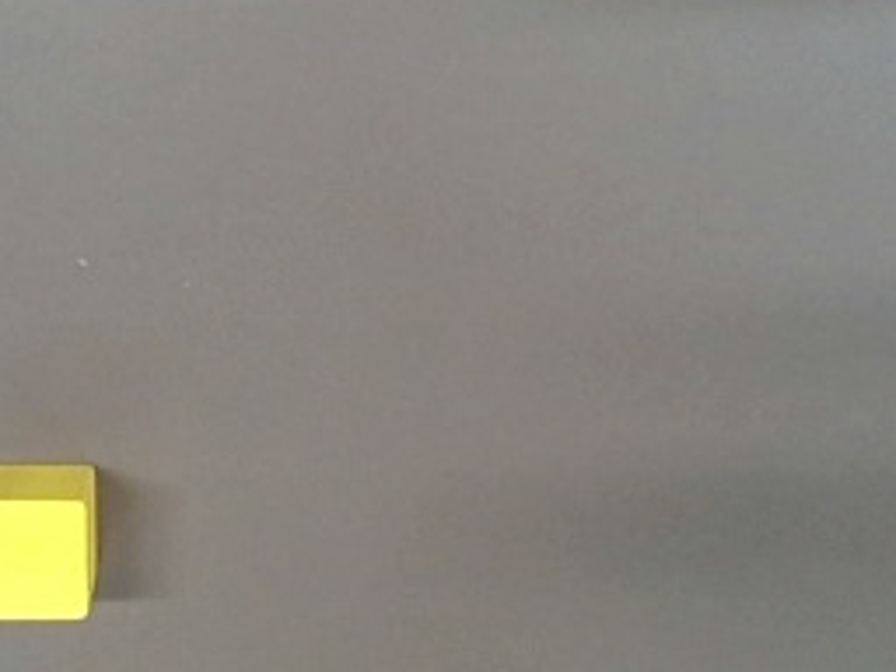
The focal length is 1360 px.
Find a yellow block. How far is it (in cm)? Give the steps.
Position in the image: (29, 512)
Endpoints: (28, 467), (28, 617)
Size in pixels = 617 − 467 = 150 px
Real size ≈ 6.0 cm
Distance = focal length × real size ÷ size in pixels = 1360 × 6.0 ÷ 150 = 54.4 cm
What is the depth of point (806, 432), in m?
0.566
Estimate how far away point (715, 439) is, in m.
0.567
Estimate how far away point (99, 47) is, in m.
0.537
